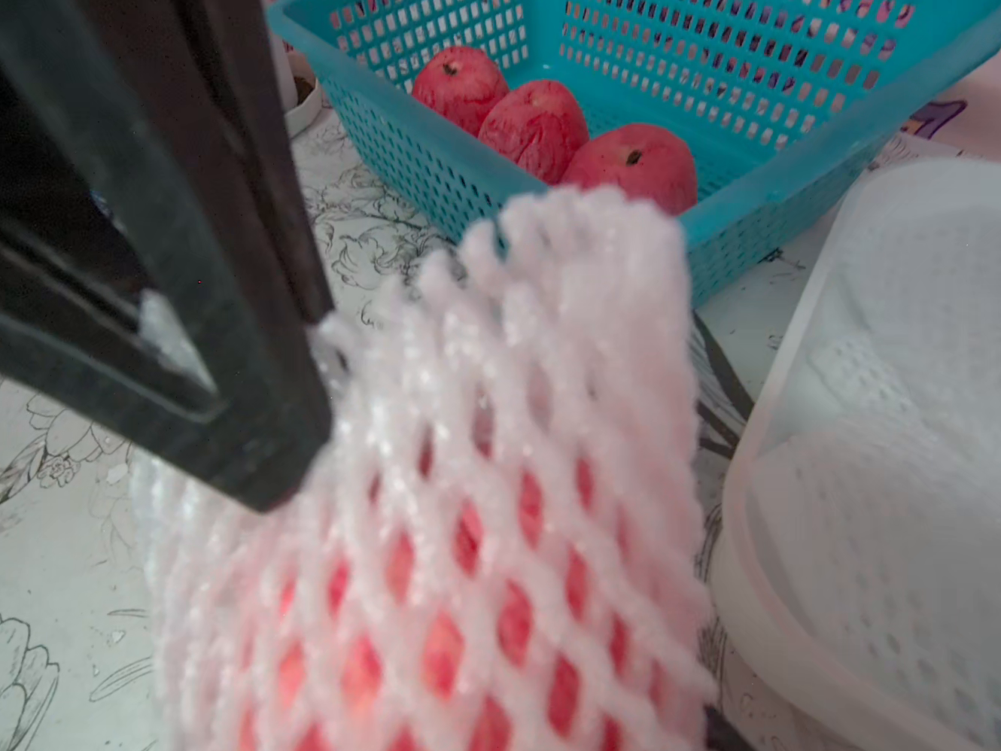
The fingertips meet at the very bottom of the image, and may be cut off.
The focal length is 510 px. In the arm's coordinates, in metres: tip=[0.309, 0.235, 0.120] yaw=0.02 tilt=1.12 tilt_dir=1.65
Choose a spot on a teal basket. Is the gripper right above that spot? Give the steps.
Teal basket: at (783, 75)
Spot straight below the gripper: (466, 719)
Error right in the image ≈ 0.190 m
Error up in the image ≈ 0.332 m
Image right, in the arm's axes = (cos(yaw), sin(yaw)) = (cos(0.02), sin(0.02)) = (1.000, 0.020)
Image up, in the arm's axes = (-sin(yaw), cos(yaw)) = (-0.020, 1.000)
Move = error right × image right + error up × image up = 0.190 × (1.000, 0.020) + 0.332 × (-0.020, 1.000) = (0.183, 0.336) m
New position = tip + move = (0.309, 0.235) + (0.183, 0.336) = (0.492, 0.571) m
Distance to move = √(0.183² + 0.336²) = 0.383 m
Lined up (within 0.02 m)? 0.383 ≥ 0.02, so no
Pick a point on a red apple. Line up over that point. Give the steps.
Red apple: at (637, 157)
Spot straight below the gripper: (466, 719)
Error right in the image ≈ 0.082 m
Error up in the image ≈ 0.235 m
Image right, in the arm's axes = (cos(yaw), sin(yaw)) = (cos(0.02), sin(0.02)) = (1.000, 0.020)
Image up, in the arm's axes = (-sin(yaw), cos(yaw)) = (-0.020, 1.000)
Move = error right × image right + error up × image up = 0.082 × (1.000, 0.020) + 0.235 × (-0.020, 1.000) = (0.077, 0.237) m
New position = tip + move = (0.309, 0.235) + (0.077, 0.237) = (0.386, 0.472) m
Distance to move = √(0.077² + 0.237²) = 0.249 m
Lined up before the move (within 0.02 m)? 0.249 ≥ 0.02, so no
